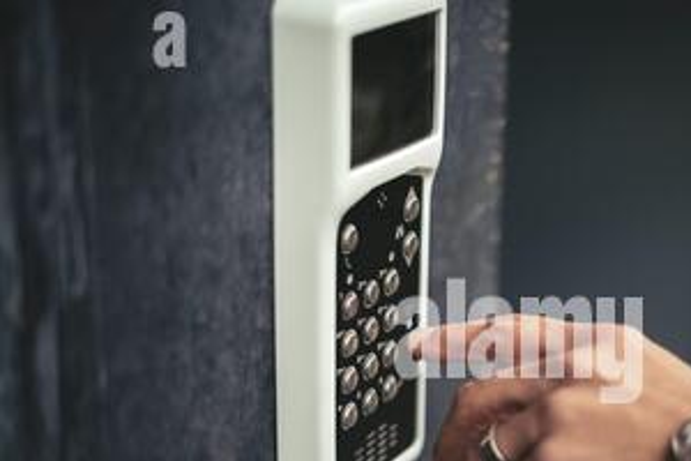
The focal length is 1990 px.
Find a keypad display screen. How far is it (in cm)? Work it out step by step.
Position in the image: (392, 88)
Opposite edges: (371, 160), (413, 19)
Apparent span = √((413 − 371)² + (160 − 19)²) = 147 px
Real span ≈ 7.2 cm
Depth = focal length × real span ÷ apparent span = 1990 × 7.2 ÷ 147 = 97.5 cm
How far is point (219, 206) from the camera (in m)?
0.911
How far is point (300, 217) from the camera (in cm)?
93.6
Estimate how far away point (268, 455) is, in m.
0.986
